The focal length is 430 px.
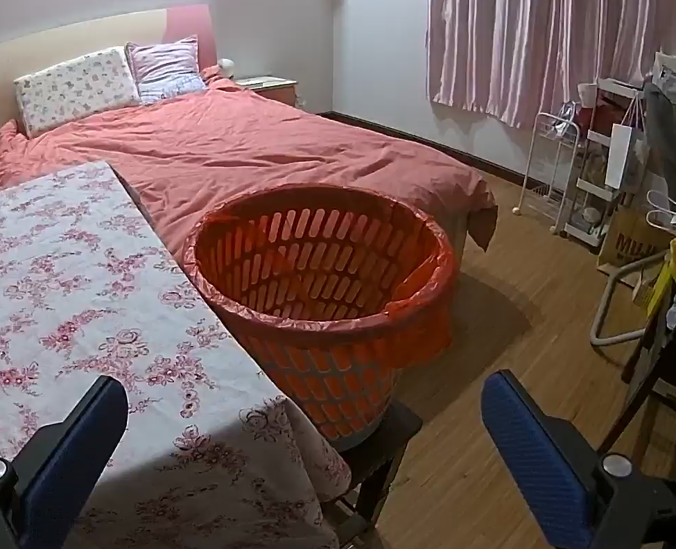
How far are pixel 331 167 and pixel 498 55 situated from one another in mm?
1560

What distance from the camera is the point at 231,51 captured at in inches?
98.40

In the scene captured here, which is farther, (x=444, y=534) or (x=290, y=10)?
(x=290, y=10)

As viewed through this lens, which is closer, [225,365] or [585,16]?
[225,365]

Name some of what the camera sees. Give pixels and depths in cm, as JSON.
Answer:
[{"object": "orange basket", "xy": [318, 291], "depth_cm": 58.5}]

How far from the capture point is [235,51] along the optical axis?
2521 mm

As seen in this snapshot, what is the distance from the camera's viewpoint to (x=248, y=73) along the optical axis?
2669 millimetres

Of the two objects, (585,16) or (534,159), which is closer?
(585,16)

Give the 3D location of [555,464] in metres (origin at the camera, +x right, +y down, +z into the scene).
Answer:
(0.043, 0.037, 0.070)

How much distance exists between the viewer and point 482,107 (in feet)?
7.70

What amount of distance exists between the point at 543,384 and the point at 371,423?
2.937 feet

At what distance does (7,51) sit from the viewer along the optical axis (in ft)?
4.97

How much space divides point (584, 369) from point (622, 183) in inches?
31.98

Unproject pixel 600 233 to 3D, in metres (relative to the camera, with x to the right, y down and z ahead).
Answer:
(1.231, -0.179, 1.733)

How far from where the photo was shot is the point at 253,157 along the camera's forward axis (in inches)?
51.78

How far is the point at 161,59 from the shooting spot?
6.793 ft

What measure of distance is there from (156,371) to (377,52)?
304.4 cm

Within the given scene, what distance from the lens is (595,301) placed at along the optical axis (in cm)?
146.4
